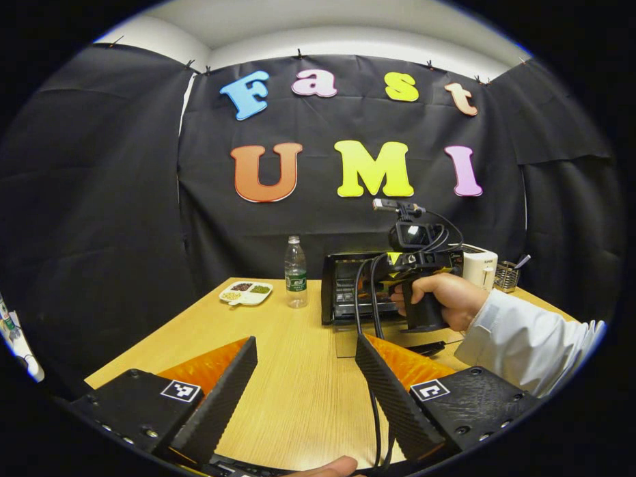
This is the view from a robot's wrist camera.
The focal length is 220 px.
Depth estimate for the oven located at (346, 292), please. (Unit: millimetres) Approx. 547 mm.
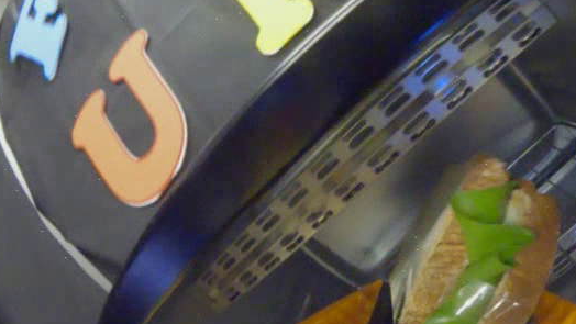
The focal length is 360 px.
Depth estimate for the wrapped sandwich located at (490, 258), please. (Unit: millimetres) Approx. 85 mm.
